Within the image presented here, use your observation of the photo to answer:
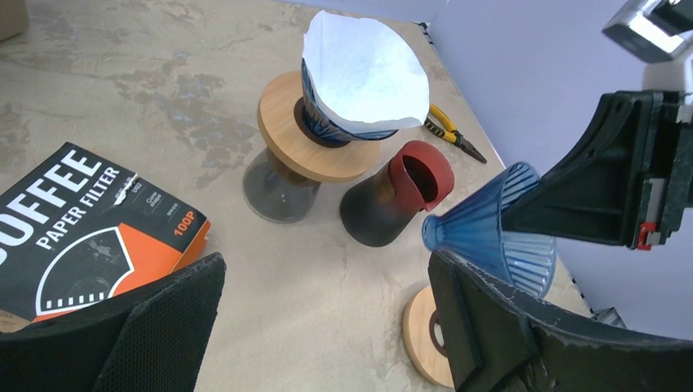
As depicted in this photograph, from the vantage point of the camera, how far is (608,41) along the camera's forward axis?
0.581 meters

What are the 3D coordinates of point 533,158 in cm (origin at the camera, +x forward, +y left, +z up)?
(71.2, -37.0, 8.2)

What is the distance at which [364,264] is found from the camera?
0.444 meters

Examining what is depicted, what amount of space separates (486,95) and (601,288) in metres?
0.450

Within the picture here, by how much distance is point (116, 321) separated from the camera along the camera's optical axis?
7.6 centimetres

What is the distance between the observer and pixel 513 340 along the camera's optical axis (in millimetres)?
79

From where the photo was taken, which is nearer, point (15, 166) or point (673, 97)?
point (673, 97)

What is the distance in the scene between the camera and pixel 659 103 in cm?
21.0

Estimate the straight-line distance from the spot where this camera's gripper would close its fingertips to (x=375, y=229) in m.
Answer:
0.286

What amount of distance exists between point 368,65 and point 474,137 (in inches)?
19.57

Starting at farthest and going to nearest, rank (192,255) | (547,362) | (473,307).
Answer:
(192,255) → (473,307) → (547,362)

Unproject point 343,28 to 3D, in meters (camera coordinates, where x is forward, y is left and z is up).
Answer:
(0.260, 0.006, 0.126)

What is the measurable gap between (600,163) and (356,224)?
0.885 ft

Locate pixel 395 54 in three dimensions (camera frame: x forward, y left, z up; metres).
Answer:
(0.281, -0.035, 0.116)

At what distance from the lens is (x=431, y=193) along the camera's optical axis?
0.395 metres

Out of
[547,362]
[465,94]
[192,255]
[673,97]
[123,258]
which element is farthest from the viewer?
[465,94]

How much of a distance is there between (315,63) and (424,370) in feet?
1.111

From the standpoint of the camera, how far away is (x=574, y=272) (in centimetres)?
68.3

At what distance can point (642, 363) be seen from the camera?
0.048 m

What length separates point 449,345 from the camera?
125 millimetres

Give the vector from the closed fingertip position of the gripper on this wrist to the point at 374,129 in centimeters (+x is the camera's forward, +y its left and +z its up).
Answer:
(10.4, -2.4, 7.4)

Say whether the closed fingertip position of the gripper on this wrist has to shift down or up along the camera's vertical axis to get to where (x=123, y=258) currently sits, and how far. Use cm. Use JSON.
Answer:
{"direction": "down", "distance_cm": 2.3}

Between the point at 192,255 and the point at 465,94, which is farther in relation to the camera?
the point at 465,94

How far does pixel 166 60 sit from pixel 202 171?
0.542 feet

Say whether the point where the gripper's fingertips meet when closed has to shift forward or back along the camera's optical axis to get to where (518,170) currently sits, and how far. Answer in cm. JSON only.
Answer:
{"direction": "forward", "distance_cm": 10.5}

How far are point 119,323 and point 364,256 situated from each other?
38.3 centimetres
